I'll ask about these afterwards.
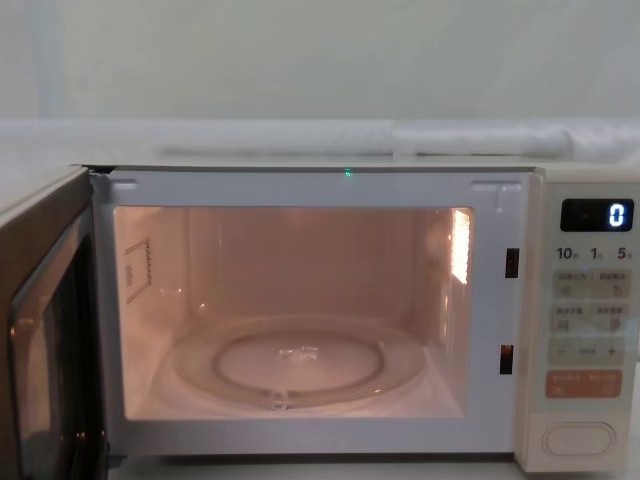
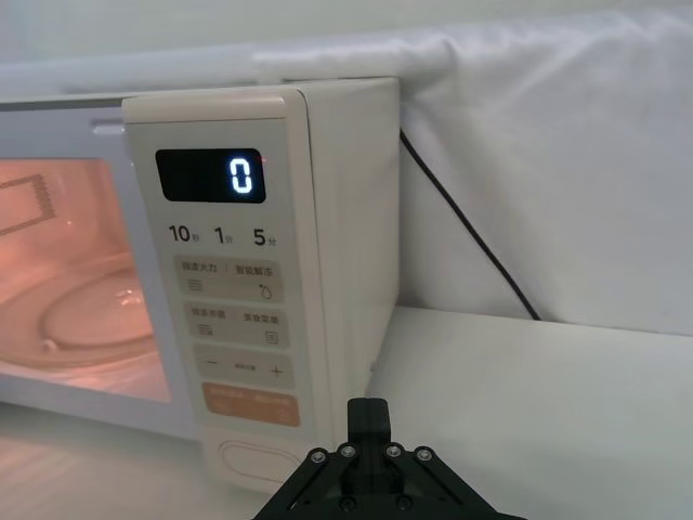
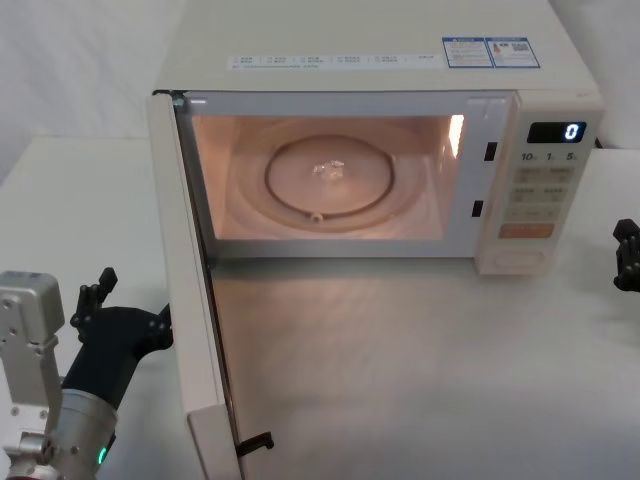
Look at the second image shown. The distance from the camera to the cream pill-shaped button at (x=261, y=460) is 10.3 in.
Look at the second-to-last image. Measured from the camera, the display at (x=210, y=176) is 7.5 in away.
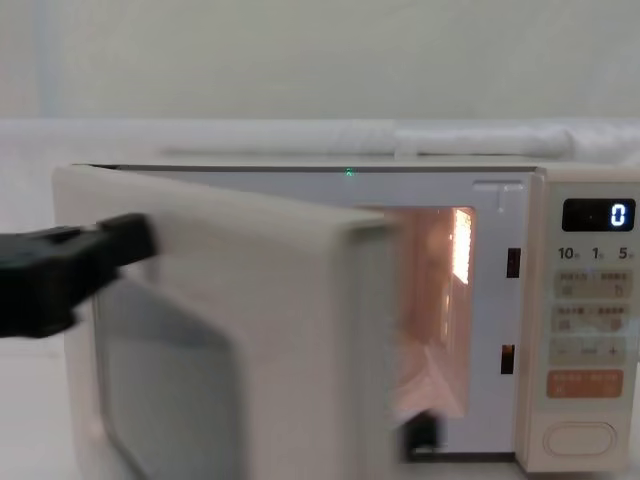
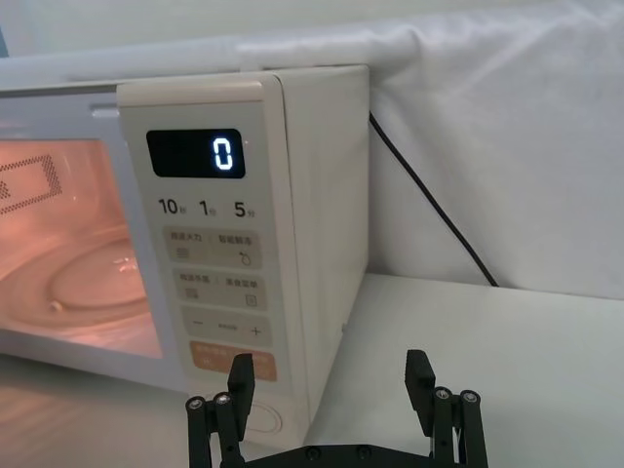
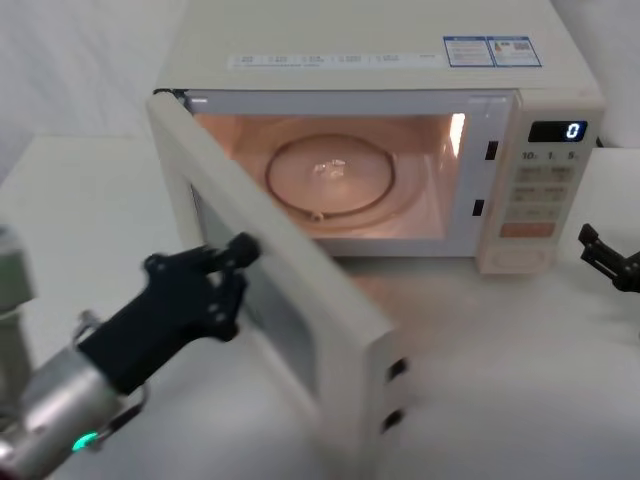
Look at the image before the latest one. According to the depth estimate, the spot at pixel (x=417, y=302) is 17.7 in from the camera.
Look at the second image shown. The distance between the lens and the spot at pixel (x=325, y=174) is 8.0 in.
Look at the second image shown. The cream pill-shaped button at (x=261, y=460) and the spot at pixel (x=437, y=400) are 6.7 in apart.
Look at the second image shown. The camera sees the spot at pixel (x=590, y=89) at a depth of 14.4 in.
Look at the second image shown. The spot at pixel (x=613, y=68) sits 14.0 in from the camera.
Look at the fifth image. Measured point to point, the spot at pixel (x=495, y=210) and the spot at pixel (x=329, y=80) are 10.7 in apart.
